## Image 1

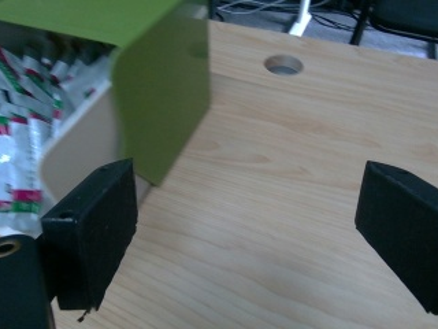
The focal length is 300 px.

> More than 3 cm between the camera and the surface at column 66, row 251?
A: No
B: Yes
B
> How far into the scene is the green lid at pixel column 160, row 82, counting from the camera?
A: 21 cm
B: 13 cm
A
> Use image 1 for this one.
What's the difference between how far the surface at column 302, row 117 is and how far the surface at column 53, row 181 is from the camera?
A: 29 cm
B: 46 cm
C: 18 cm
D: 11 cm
C
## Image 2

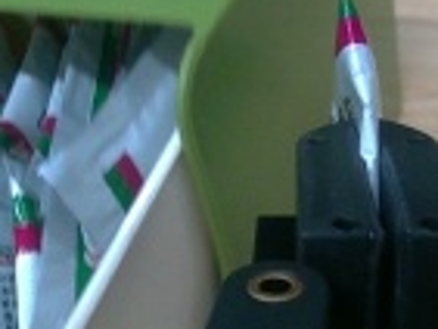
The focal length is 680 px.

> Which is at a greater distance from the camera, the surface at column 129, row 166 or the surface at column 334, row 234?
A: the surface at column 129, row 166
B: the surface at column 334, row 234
A
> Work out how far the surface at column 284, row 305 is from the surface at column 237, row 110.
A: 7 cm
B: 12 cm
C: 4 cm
A
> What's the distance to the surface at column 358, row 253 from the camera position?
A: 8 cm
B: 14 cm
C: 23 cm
A
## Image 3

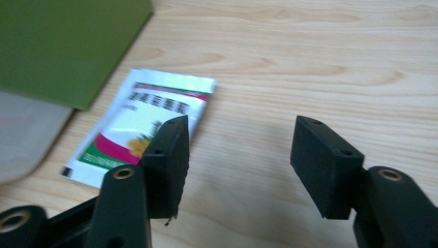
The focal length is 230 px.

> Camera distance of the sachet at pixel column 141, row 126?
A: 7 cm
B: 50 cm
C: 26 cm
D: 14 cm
D
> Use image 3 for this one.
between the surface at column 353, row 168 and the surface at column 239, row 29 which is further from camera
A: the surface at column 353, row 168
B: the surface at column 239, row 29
B
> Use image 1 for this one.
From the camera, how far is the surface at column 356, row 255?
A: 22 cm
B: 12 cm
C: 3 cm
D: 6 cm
A
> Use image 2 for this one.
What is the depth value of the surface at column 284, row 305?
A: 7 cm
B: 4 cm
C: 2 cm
A
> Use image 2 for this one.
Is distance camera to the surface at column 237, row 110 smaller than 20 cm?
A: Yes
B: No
A
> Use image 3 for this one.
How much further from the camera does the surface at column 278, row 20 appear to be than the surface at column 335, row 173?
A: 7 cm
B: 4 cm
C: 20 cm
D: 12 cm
D
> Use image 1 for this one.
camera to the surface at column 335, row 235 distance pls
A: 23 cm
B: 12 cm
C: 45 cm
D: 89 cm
A
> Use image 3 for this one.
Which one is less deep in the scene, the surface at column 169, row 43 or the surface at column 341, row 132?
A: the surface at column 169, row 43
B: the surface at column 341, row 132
B
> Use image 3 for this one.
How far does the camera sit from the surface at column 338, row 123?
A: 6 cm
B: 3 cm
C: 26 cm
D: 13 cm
D
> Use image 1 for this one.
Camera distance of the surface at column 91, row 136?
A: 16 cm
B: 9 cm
A
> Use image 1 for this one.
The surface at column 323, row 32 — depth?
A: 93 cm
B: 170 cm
B
